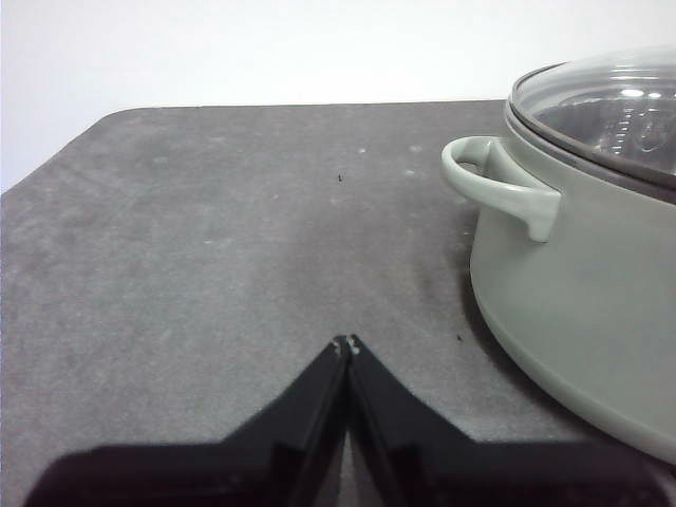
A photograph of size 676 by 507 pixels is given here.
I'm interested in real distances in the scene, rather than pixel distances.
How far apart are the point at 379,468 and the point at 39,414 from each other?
0.26m

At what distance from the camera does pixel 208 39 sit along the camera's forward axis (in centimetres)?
71.3

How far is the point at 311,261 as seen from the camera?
0.39 m

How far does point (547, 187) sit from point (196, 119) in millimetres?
604

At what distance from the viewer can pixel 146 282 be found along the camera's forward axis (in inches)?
14.31

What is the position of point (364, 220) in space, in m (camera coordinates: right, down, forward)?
(0.018, -0.031, 0.441)

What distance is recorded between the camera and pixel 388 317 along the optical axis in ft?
1.07

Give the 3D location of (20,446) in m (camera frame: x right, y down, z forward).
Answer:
(-0.168, 0.099, 0.247)

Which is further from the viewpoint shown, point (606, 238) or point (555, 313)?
point (555, 313)

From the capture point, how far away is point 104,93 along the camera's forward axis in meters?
0.75

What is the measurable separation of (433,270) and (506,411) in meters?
0.13

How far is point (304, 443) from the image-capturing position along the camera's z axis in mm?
78

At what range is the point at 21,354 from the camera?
302mm

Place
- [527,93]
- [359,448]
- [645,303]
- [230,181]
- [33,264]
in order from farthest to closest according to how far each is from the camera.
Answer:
[230,181], [33,264], [527,93], [645,303], [359,448]

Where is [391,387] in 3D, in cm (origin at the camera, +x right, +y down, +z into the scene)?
(0.9, 2.7, 9.8)

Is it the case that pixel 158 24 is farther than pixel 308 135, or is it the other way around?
pixel 158 24

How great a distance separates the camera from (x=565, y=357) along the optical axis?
8.94 inches

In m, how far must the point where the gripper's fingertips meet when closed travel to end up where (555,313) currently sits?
0.14

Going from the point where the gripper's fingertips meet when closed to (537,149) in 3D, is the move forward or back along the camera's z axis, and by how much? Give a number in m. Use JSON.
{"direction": "forward", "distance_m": 0.078}

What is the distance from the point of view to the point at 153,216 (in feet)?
1.49

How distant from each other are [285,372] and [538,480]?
245 millimetres

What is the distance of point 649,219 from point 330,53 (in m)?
0.64

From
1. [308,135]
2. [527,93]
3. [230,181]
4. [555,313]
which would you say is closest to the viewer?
[555,313]

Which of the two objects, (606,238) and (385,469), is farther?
(606,238)

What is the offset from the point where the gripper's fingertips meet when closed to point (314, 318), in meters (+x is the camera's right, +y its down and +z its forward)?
(-0.021, 0.017, 0.194)

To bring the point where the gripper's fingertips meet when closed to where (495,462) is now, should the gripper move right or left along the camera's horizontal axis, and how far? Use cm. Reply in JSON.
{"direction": "right", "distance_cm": 1.7}
